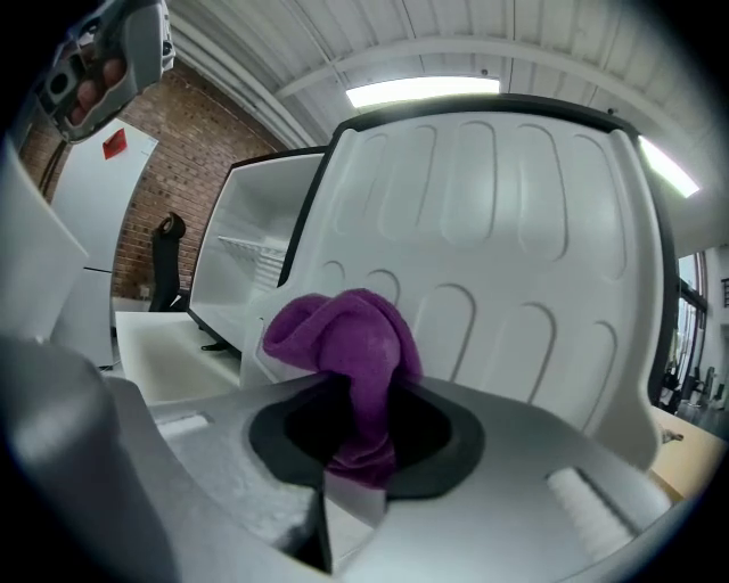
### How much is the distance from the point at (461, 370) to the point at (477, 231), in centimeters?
Roughly 10.3 cm.

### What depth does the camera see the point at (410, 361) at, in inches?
Depth: 3.8 in.

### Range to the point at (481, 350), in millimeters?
About 102 mm.

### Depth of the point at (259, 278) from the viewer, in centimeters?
About 53.9 cm from the camera.

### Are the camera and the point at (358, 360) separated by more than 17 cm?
Nope.

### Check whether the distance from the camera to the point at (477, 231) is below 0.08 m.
Nope.

